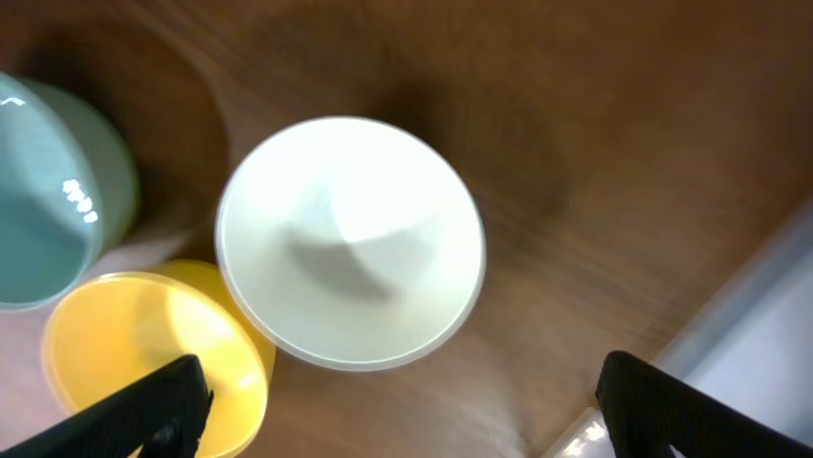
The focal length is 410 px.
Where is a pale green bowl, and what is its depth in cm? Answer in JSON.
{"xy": [69, 199], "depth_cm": 23.6}
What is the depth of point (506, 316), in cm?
24.1
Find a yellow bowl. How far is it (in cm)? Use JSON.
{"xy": [136, 318], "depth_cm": 25.3}
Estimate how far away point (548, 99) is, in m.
0.202
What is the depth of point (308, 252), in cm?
23.3
